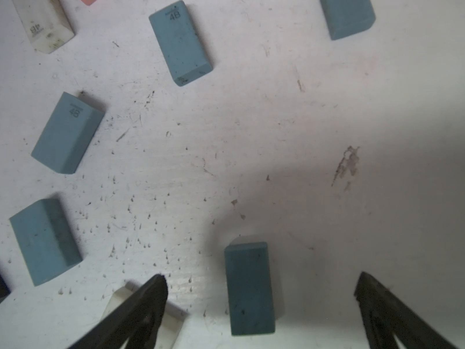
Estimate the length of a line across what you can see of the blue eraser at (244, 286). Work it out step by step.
Physical size ≈ 2.5 cm
Edges: (227, 288), (271, 284)
Apparent size = √((271 − 227)² + (288 − 284)²) = 44 px
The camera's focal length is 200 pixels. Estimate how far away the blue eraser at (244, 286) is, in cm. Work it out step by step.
Distance = focal length × physical size / apparent size = 200 × 2.5 / 44 = 11.4 cm
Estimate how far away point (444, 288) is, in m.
0.111
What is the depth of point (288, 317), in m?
0.116
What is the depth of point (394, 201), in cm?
11.6
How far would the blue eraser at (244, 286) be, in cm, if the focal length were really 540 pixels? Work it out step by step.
Distance = focal length × physical size / apparent size = 540 × 2.5 / 44 = 30.7 cm
